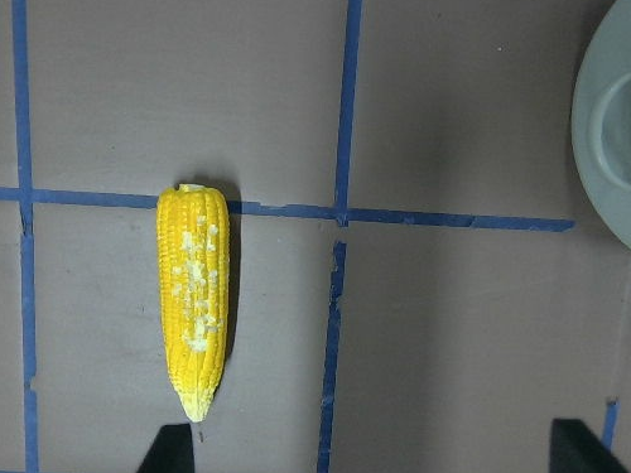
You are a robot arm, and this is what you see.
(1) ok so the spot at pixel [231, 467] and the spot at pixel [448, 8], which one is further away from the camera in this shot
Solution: spot at pixel [231, 467]
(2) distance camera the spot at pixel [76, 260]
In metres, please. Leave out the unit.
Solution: 0.453
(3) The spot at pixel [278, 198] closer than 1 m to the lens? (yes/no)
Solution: yes
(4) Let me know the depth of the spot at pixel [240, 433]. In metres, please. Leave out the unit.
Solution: 0.486
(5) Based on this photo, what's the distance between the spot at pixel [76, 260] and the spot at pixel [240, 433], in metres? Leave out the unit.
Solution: 0.192
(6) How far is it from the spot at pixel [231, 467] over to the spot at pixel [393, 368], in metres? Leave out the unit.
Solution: 0.158
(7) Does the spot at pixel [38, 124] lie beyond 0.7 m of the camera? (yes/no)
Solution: no
